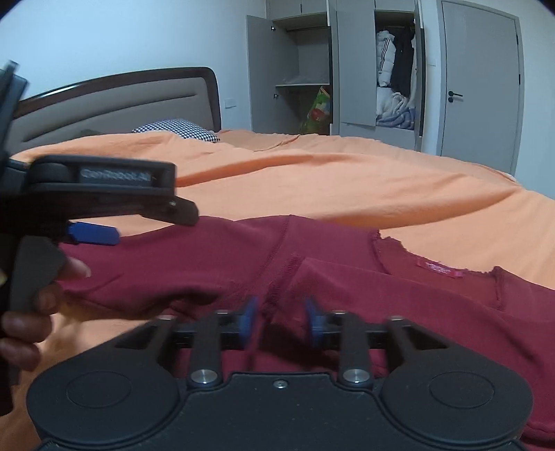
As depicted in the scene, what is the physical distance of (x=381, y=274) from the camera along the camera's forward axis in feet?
0.662

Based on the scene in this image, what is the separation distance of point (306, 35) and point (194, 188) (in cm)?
326.0

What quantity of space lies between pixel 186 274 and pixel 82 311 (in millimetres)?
125

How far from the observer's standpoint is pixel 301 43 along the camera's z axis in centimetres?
262.8

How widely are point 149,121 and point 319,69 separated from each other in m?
2.288

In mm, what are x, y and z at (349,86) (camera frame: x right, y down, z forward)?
(668, -1538, 2213)

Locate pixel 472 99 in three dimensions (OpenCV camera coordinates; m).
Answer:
(1.756, -1.301, 1.657)

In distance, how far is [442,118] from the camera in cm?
191.8

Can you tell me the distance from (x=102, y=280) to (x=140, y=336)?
18.6 cm

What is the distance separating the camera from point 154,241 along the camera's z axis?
0.820 ft

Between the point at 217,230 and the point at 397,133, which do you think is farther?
the point at 397,133

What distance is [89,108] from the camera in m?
1.043

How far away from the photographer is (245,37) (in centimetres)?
203.1

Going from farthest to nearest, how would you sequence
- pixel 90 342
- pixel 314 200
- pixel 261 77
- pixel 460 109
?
pixel 261 77 > pixel 460 109 > pixel 314 200 > pixel 90 342

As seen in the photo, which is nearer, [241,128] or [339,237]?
[339,237]

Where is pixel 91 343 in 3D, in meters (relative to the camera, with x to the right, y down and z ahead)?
(-0.161, 0.087, 0.161)

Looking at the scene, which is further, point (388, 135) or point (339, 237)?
point (388, 135)

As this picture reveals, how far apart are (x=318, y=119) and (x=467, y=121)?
1.590 m

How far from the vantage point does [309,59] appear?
2710 millimetres

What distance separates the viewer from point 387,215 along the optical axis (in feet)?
1.049

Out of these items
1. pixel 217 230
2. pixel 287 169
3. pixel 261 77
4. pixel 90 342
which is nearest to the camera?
pixel 90 342

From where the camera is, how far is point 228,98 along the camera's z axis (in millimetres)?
2178

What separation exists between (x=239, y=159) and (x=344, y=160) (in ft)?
0.758
